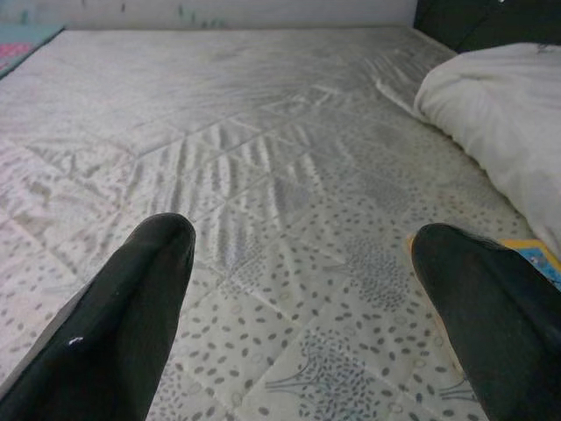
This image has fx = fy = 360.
Prompt: What's the camera depth reading for the book at [536, 255]?
Options: 1248 mm | 742 mm | 441 mm
Response: 441 mm

Prompt: What's the range from the camera to the surface at [188, 229]?
Options: 55 mm | 99 mm
Response: 99 mm

Prompt: I need to know: is the surface at [117, 179] over 1300 mm from the camera?
Options: No | Yes
Response: No

Prompt: Camera-to-surface at [177, 285] range?
Options: 165 mm | 91 mm
Response: 91 mm

Prompt: Distance of the surface at [355, 237] from the lens?
Options: 452 mm | 220 mm | 107 mm
Response: 452 mm

Prompt: Distance of the surface at [458, 110] from camera < 400 mm?
Options: Yes | No
Response: No

